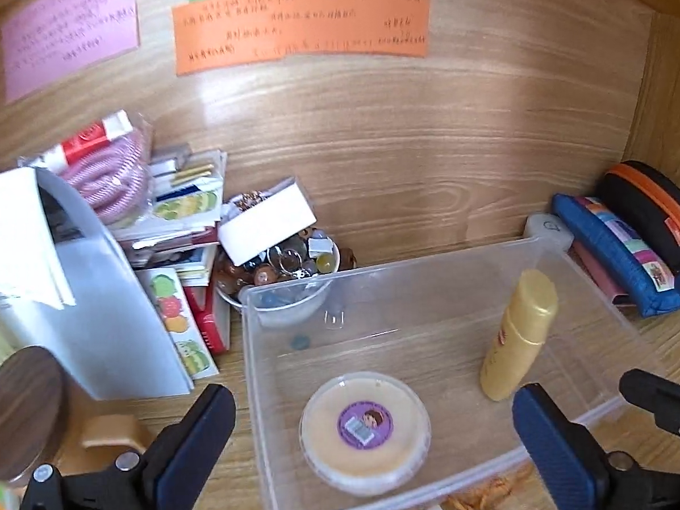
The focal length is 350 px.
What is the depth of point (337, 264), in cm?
28.4
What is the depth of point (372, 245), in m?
0.367
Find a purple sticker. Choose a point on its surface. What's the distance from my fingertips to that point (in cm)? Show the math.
Where the fingertips would meet: at (374, 381), depth ≈ 13.1 cm
Purple sticker: at (363, 426), depth ≈ 17.0 cm
Ahead = object depth - fingertip depth = 17.0 - 13.1 = 3.9 cm
Right of the fingertips ≈ -0.6 cm
Down from the fingertips ≈ 3.5 cm
Distance = sqrt(ahead^2 + right^2 + down^2) = sqrt(3.9^2 + (-0.6)^2 + 3.5^2) = 5.3 cm
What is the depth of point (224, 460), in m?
0.208
